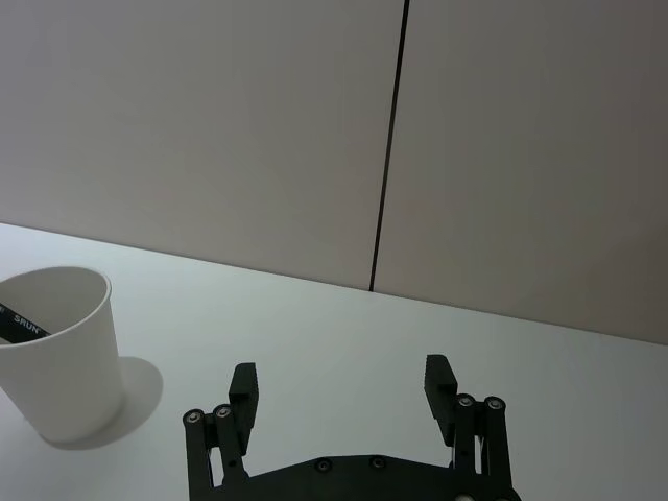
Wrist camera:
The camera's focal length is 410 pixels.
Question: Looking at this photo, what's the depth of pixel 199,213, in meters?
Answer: around 0.55 meters

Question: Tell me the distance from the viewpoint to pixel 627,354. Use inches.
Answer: around 19 inches

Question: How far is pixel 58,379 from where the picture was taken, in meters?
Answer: around 0.29 meters

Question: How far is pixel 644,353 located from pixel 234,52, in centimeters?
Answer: around 59 centimeters

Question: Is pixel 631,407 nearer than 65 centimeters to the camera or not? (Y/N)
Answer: Y

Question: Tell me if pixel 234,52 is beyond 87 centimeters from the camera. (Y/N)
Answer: N

